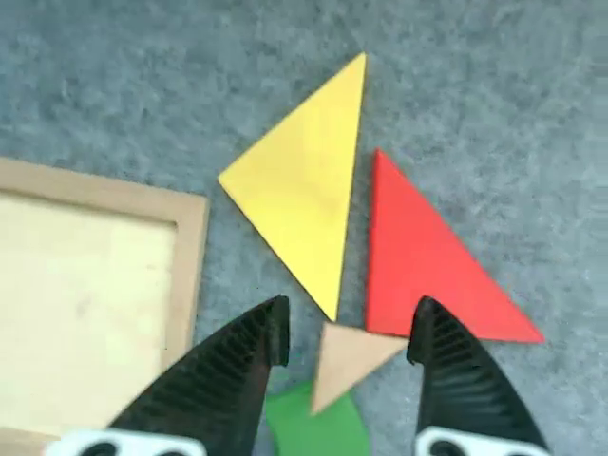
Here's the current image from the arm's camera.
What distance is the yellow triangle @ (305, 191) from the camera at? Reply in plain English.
Looks like 15.8 cm.

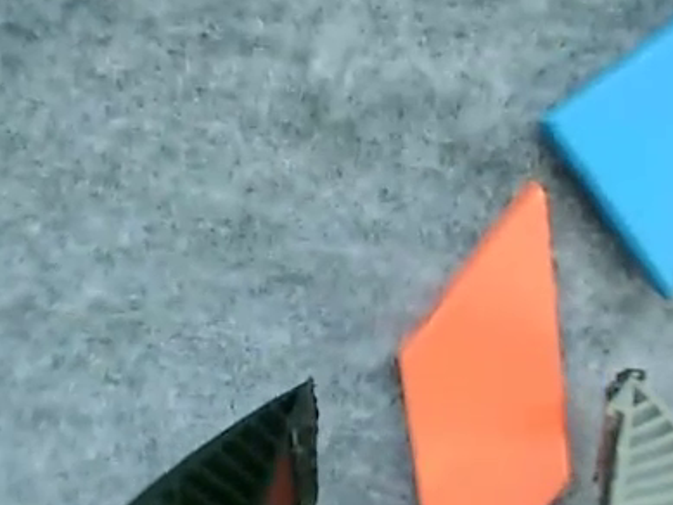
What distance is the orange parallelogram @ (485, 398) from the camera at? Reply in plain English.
Looks like 12.8 cm.

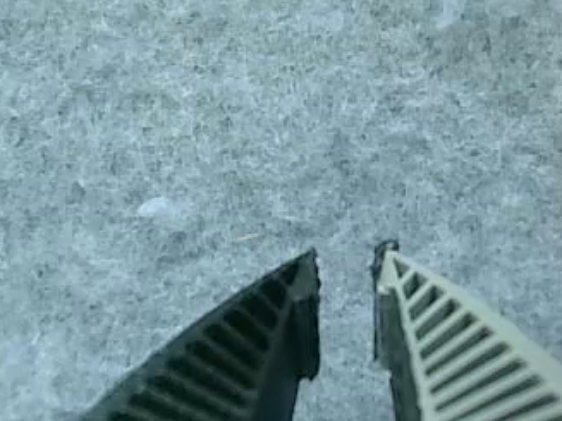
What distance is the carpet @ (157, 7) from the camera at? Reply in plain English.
Looks like 17.0 cm.

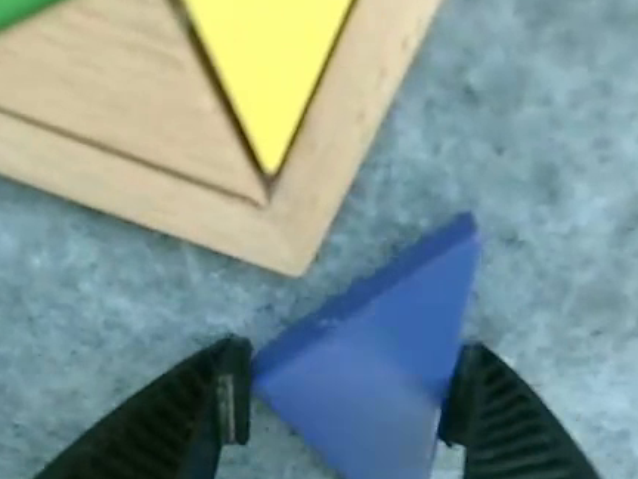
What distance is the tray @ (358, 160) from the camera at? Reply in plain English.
Looks like 9.3 cm.

